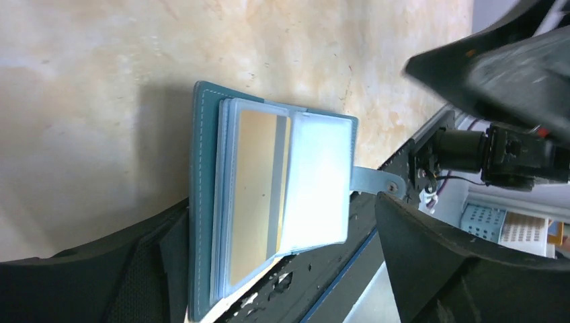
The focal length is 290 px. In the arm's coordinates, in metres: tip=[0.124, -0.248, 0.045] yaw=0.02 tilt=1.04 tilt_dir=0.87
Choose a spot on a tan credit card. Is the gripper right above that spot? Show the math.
Tan credit card: at (264, 132)
Spot straight below the gripper: (266, 193)
Gap right in the image: about -0.002 m
Gap up in the image: about 0.033 m
Image right, in the arm's axes = (cos(yaw), sin(yaw)) = (cos(0.02), sin(0.02)) = (1.000, 0.020)
Image up, in the arm's axes = (-sin(yaw), cos(yaw)) = (-0.020, 1.000)
Move = gap right * image right + gap up * image up = -0.002 * (1.000, 0.020) + 0.033 * (-0.020, 1.000) = (-0.003, 0.033) m
New position = tip + move = (0.124, -0.248) + (-0.003, 0.033) = (0.121, -0.215) m
Distance to move = sqrt((-0.003)^2 + 0.033^2) = 0.033 m
Lined up (within 0.02 m)? 0.033 >= 0.02, so no
